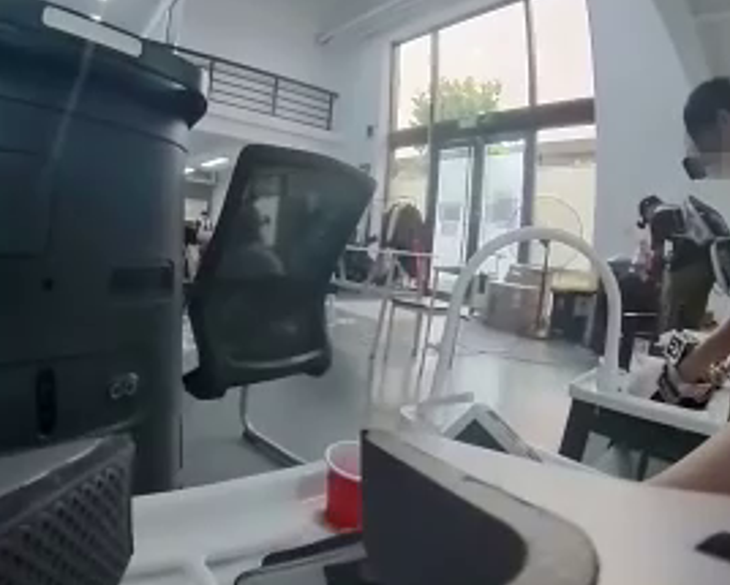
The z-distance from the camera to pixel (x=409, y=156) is 6.15 m.
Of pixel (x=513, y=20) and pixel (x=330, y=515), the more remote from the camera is pixel (x=513, y=20).
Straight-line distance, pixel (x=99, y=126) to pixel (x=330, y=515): 0.54 m.
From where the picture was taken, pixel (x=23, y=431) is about 0.39 m away.
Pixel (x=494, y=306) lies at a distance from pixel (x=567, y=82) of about 2.79 m.
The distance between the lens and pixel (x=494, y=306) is 4.82 m.
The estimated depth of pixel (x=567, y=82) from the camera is 4.56 m.
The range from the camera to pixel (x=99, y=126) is 0.40 m.
